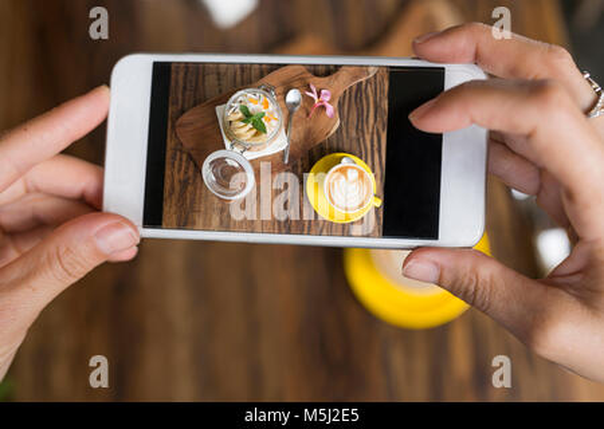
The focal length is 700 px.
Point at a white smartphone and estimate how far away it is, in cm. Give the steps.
Location: (291, 150)
Endpoints: (109, 134), (485, 166)
Span in pixels = √((485 - 109)² + (166 - 134)²) = 377 px
Physical span ≈ 13.8 cm
Depth = focal length × physical span / span in pixels = 700 × 13.8 / 377 = 25.6 cm
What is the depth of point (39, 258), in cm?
23.2
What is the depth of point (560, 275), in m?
0.234
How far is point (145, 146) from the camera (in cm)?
25.8
